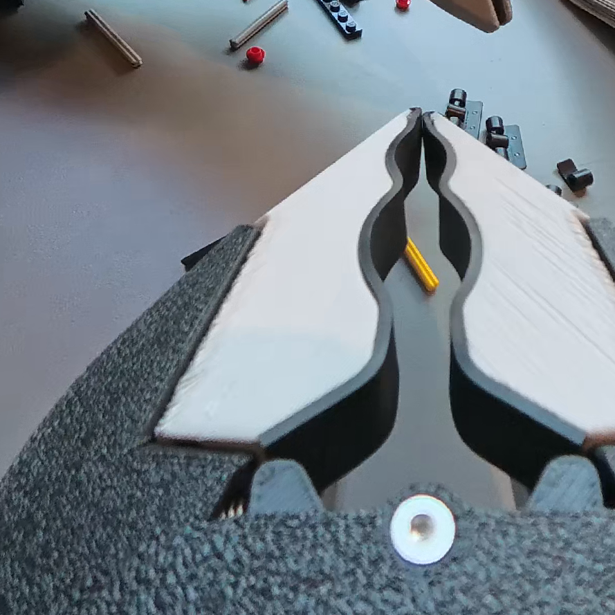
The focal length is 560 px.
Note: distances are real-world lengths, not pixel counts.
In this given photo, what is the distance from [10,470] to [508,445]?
0.467ft

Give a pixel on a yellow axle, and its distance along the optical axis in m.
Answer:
[421, 263], 0.191 m

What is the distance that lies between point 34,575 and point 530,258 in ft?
0.226

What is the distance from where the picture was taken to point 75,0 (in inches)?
9.92

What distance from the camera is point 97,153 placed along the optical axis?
0.219 metres

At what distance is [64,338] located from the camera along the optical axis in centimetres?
19.1

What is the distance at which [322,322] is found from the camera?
81 millimetres

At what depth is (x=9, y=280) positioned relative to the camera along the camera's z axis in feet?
0.655

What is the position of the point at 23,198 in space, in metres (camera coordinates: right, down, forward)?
(-0.093, -0.041, 0.211)

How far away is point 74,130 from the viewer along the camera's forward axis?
8.77 inches

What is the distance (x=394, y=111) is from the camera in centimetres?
22.4

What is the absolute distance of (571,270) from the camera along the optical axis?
8.1cm

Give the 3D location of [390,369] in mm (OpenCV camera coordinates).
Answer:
(12, 7, 80)
